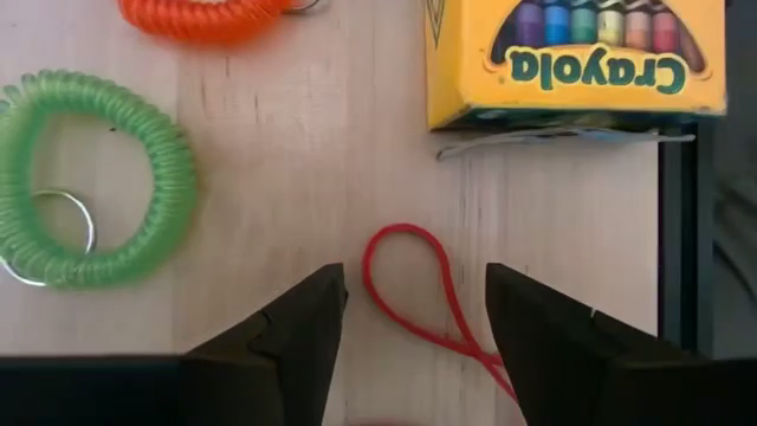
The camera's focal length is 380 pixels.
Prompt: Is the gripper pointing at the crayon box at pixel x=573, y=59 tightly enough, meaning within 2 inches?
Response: no

